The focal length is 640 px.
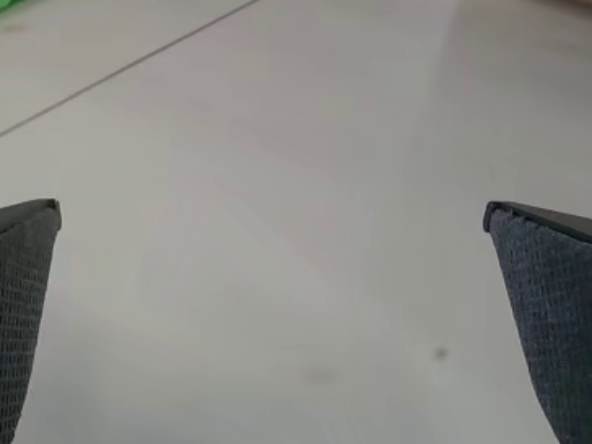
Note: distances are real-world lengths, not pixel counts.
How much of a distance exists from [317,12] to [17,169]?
181 mm

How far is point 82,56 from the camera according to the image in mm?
288

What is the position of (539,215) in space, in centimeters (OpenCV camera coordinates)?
(3.3, -0.1, 9.3)

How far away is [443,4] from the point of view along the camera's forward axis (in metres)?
0.35

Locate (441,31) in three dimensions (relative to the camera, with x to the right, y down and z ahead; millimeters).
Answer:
(71, -94, 320)

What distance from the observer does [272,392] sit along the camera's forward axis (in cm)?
16.0

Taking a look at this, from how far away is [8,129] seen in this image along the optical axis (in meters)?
0.24

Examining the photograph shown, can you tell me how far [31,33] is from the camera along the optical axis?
304mm

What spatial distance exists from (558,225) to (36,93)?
23.3 centimetres

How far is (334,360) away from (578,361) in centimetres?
9.0

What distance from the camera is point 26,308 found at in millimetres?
85

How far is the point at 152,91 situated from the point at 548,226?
20.6 centimetres

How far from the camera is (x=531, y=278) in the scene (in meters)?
0.10

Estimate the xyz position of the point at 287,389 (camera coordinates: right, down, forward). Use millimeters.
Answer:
(-3, 41, 162)

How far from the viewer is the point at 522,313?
3.89 inches

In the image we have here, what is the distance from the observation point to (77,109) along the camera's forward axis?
25.3 cm

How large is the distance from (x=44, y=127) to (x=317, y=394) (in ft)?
0.51
